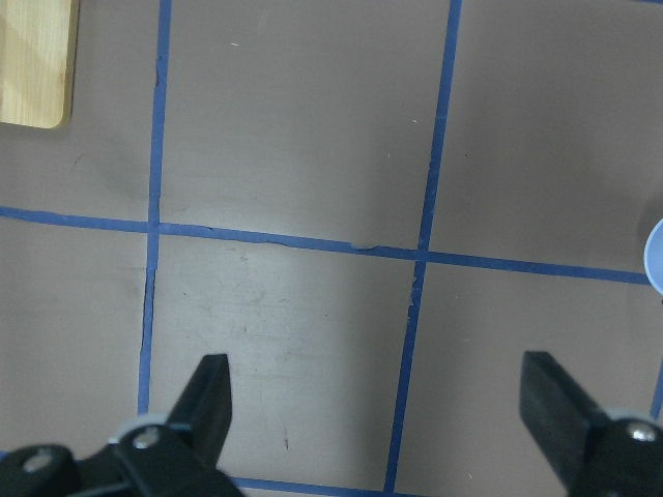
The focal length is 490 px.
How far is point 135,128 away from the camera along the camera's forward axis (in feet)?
1.36

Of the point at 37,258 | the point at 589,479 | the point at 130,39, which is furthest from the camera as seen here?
the point at 37,258

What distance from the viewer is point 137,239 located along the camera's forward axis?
430mm

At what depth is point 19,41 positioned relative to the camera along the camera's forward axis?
0.40 meters

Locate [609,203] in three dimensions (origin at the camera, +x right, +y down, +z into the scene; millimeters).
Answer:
(236, -38, 424)

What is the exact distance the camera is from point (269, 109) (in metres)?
0.41

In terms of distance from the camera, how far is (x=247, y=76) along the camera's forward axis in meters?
0.41

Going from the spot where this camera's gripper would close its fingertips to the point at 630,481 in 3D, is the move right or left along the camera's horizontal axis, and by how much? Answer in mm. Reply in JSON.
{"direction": "right", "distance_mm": 36}

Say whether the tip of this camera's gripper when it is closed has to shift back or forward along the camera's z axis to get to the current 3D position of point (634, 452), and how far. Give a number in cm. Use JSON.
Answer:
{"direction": "back", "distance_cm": 6.7}

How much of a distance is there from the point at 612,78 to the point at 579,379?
269 mm

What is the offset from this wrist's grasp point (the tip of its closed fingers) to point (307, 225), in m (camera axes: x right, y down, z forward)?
(-0.041, -0.058, 0.268)

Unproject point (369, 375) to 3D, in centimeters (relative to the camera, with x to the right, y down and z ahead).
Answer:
(2.7, 11.9, 44.8)

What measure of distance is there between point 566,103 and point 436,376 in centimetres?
26.6

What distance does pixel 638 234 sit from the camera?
428mm

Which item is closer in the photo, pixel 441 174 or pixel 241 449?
pixel 441 174

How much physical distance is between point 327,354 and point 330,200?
14.1 cm

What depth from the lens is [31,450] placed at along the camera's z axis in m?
0.09

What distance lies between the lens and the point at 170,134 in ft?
1.36

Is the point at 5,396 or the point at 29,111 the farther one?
the point at 5,396

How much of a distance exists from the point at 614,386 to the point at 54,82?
0.56 metres

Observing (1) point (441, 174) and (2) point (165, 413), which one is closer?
(1) point (441, 174)

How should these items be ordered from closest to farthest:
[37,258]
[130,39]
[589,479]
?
[589,479], [130,39], [37,258]

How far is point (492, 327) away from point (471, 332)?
19 mm

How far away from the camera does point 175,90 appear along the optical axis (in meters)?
0.41

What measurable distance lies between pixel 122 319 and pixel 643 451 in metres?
0.43

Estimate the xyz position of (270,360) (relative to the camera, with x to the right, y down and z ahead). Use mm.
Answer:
(-64, 105, 447)

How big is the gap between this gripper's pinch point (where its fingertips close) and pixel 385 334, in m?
0.29
